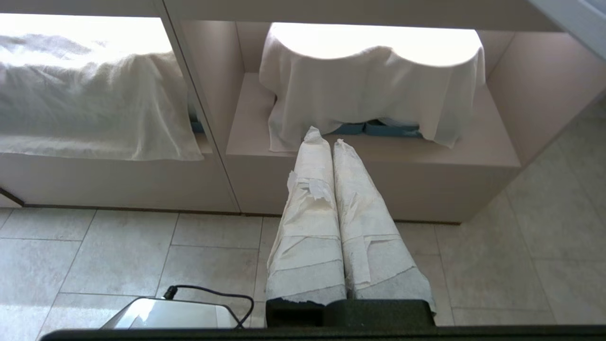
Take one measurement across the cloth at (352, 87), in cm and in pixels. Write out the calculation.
Real size: about 53.6 cm
Edge pixels: (266, 87), (476, 87)
Size in the image = 476 - 266 = 210 px
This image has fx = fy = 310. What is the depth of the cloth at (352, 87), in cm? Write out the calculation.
Distance = focal length * real size / size in the image = 310 * 53.6 / 210 = 79.1 cm
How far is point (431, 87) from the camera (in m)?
0.72
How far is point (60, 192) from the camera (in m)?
1.07
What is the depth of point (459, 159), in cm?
85.4
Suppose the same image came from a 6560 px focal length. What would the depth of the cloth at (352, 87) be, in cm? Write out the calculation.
Distance = focal length * real size / size in the image = 6560 * 53.6 / 210 = 1674.4 cm
